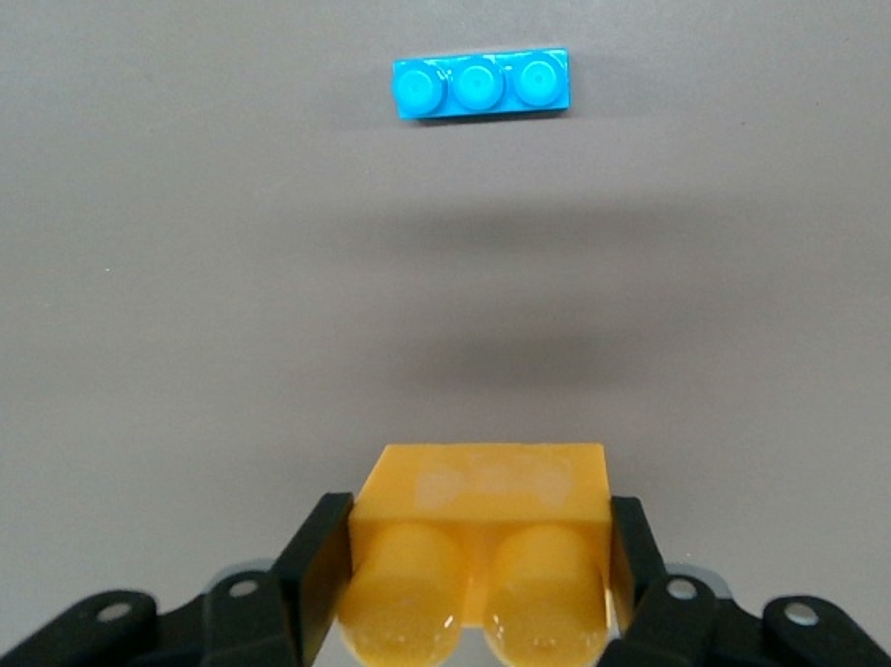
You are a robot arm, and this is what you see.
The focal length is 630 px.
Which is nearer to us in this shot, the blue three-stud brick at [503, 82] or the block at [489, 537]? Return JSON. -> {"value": "block"}
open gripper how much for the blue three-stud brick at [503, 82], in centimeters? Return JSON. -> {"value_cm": 3.2}
